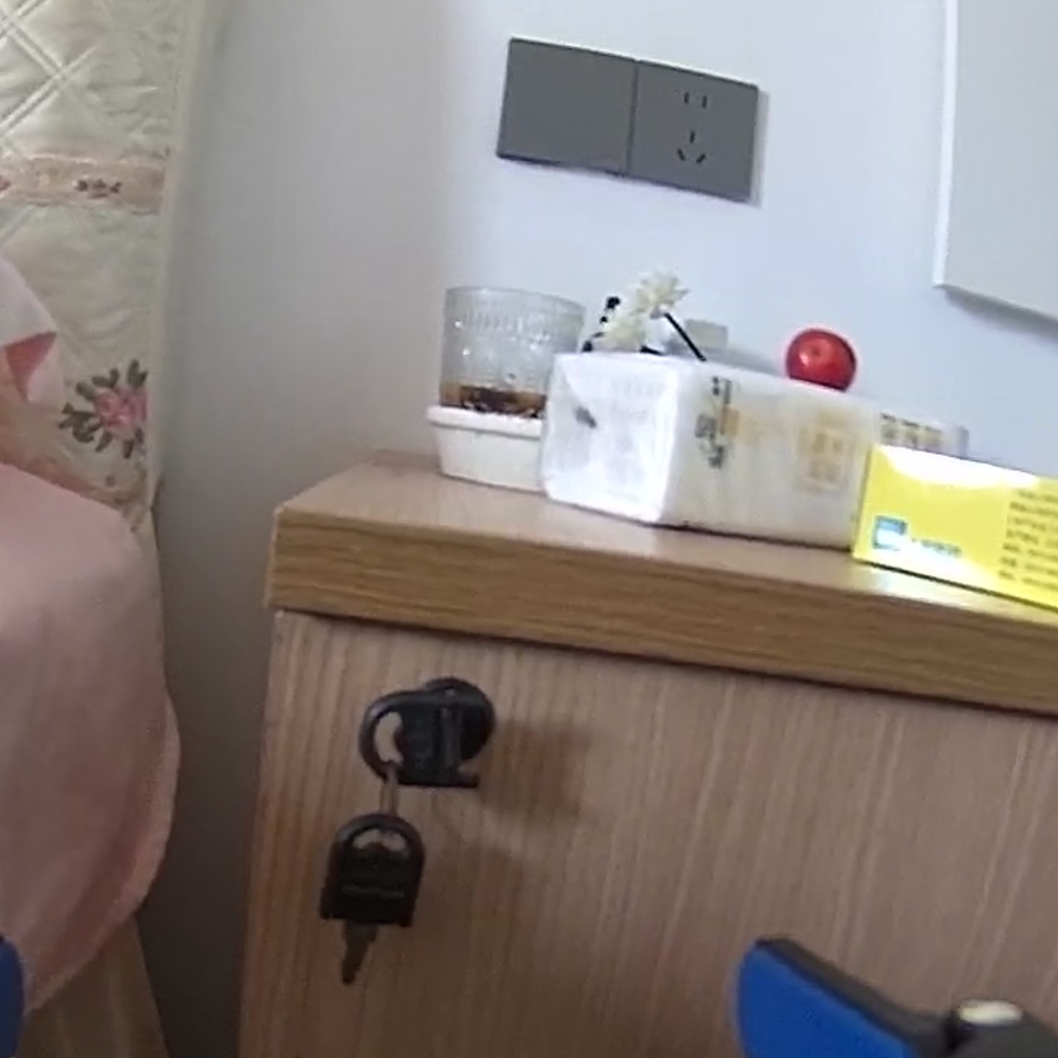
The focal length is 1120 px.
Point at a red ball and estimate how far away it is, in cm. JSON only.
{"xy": [820, 358], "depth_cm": 42.0}
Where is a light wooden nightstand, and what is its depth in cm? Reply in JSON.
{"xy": [962, 794], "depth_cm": 28.8}
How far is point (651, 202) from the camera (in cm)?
66.8
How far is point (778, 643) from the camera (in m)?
0.271
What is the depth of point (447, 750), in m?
0.270
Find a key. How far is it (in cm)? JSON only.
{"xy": [375, 855], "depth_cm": 28.3}
